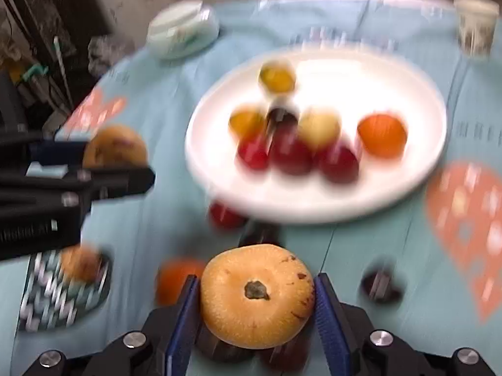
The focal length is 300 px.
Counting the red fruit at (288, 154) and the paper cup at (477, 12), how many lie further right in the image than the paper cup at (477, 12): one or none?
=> none
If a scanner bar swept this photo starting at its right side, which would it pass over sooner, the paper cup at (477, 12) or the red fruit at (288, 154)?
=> the paper cup
